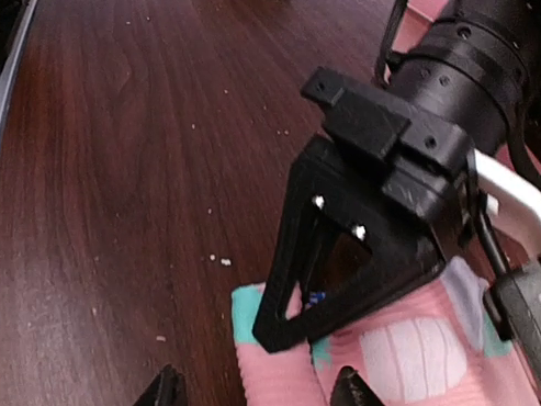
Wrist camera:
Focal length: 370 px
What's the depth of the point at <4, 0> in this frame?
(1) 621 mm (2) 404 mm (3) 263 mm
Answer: (3) 263 mm
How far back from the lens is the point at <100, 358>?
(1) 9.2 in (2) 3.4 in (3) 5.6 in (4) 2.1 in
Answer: (3) 5.6 in
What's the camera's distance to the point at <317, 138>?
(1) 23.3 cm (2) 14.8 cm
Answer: (2) 14.8 cm
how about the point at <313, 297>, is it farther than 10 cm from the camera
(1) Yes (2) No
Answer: (1) Yes
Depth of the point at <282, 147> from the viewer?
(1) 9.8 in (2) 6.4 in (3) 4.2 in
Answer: (1) 9.8 in
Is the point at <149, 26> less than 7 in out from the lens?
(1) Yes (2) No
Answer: (2) No
